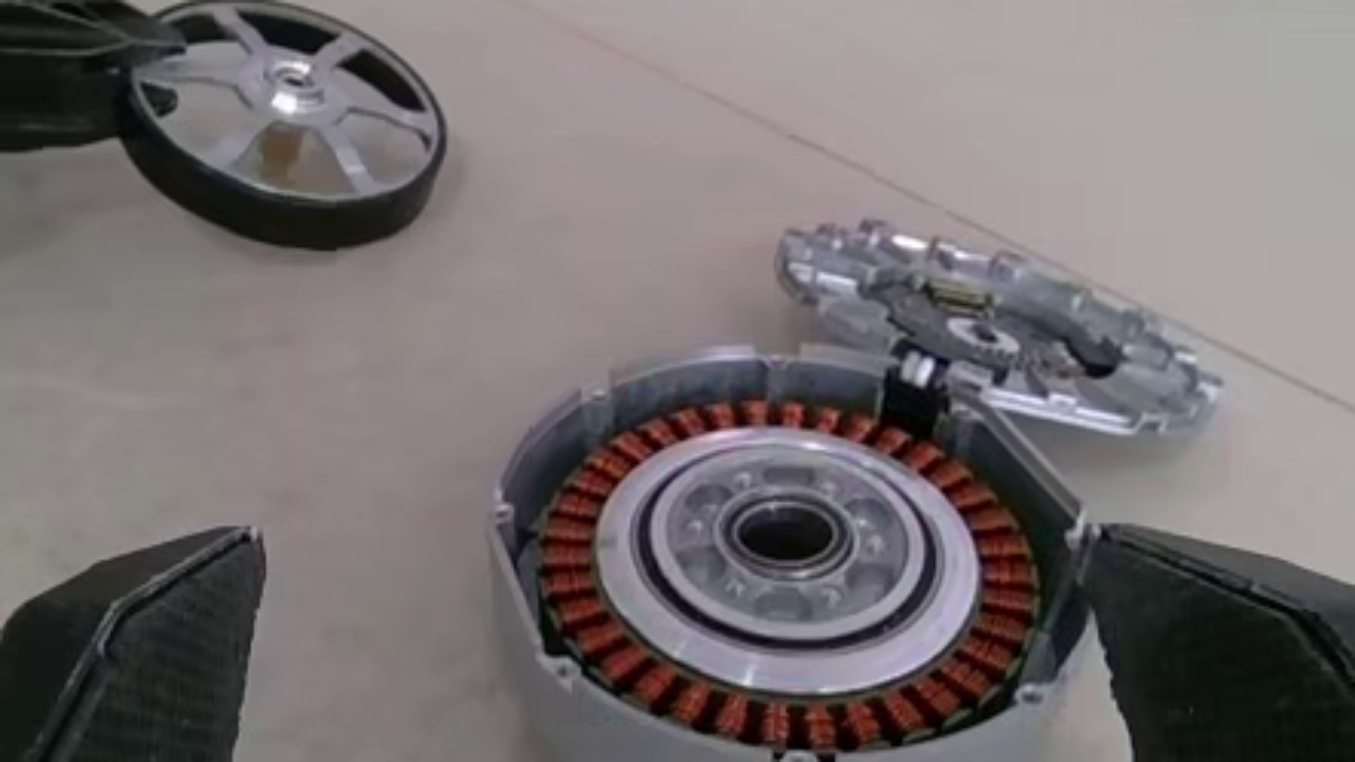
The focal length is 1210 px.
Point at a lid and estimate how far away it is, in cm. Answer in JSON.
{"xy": [995, 316], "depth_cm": 26.0}
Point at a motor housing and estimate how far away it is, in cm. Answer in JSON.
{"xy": [790, 601], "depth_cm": 17.9}
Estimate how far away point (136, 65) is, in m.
0.281
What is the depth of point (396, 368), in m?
0.261
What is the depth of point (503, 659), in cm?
20.1
